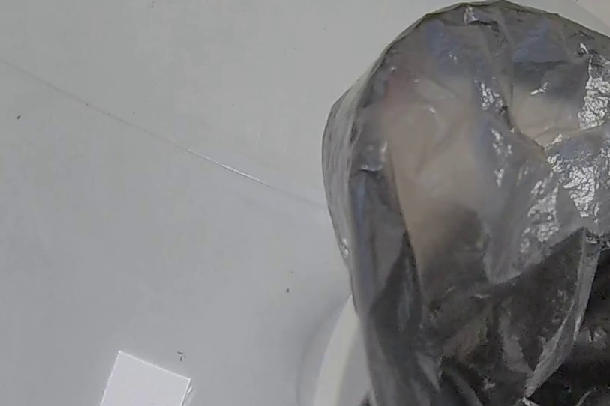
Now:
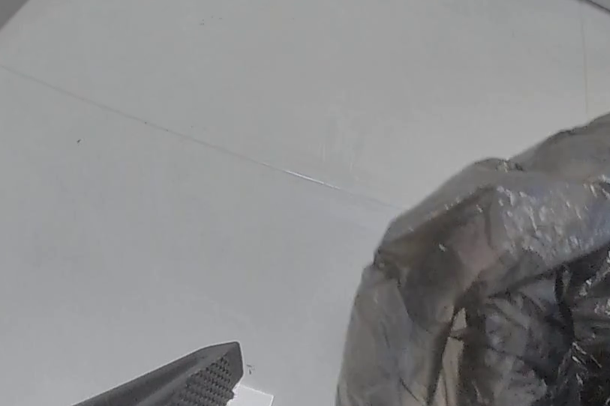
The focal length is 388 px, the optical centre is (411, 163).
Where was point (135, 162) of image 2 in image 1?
[72, 143]
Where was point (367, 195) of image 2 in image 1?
[298, 194]
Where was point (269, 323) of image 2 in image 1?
[197, 313]
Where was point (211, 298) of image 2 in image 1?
[143, 286]
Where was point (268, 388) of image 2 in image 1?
[187, 372]
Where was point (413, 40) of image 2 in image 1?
[357, 44]
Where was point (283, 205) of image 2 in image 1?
[216, 198]
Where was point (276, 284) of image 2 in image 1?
[206, 275]
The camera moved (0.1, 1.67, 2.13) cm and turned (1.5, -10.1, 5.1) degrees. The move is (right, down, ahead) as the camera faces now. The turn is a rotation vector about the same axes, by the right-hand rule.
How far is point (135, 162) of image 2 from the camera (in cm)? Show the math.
Match in image 1: (72, 143)
Lens distortion: too large to triangulate
Estimated depth: about 31.6 cm
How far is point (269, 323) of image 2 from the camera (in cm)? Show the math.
Match in image 1: (197, 313)
Lens distortion: too large to triangulate
Estimated depth: about 28.0 cm
